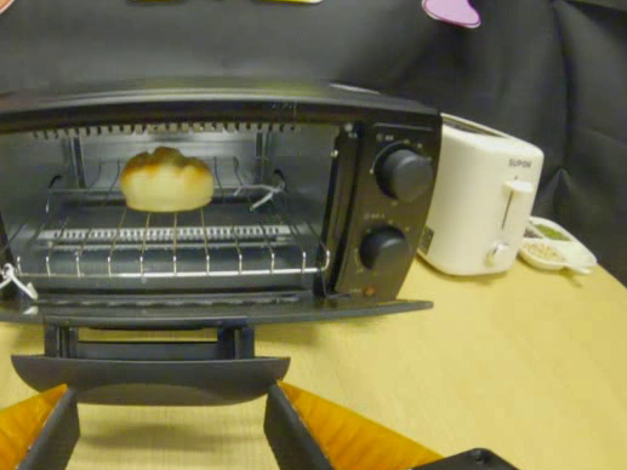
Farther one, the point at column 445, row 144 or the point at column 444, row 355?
point at column 445, row 144
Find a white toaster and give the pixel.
column 480, row 198
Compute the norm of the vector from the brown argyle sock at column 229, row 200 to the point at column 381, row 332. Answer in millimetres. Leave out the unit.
not in frame
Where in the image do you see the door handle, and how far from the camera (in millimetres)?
column 150, row 377, 130 millimetres
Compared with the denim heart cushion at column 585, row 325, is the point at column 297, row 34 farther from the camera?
denim heart cushion not visible
